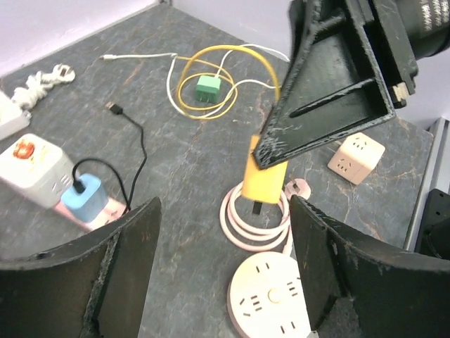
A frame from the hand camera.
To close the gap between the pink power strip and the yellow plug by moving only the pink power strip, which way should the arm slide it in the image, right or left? Right
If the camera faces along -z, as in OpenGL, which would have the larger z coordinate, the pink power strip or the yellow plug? The yellow plug
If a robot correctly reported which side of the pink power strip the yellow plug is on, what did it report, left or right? Right
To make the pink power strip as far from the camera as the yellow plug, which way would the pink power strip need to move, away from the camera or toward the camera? Toward the camera
